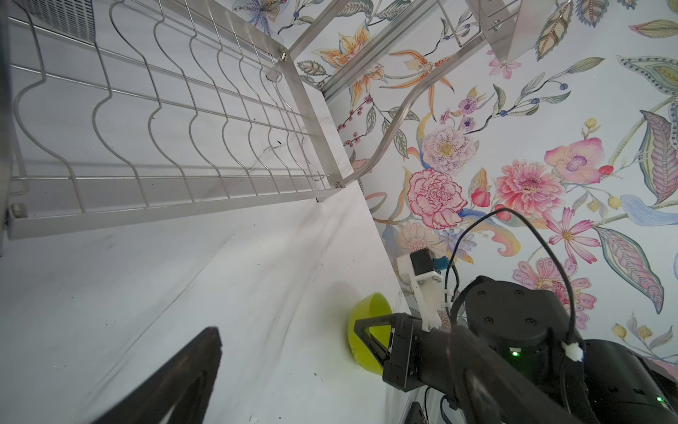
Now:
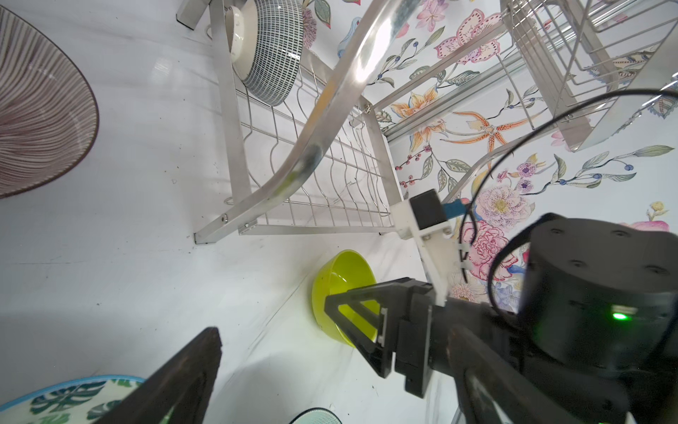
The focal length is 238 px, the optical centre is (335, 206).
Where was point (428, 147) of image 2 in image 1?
[369, 98]
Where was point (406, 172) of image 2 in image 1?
[350, 130]
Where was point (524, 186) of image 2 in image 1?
[467, 123]
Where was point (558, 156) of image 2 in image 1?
[497, 86]
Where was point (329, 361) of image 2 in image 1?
[247, 364]
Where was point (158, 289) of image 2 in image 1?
out of view
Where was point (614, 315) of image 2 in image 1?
moved
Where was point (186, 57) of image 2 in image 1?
out of view
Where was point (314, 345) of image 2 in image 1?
hidden
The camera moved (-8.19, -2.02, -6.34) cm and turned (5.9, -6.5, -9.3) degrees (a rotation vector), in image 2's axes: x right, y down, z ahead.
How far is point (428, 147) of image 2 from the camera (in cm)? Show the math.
In image 1: (369, 98)
Lens distortion: small, but non-square pixels can throw off triangulation
Estimated depth ≈ 77.4 cm
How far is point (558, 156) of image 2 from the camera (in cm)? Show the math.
In image 1: (497, 86)
Lens distortion: small, but non-square pixels can throw off triangulation
Estimated depth ≈ 57.7 cm
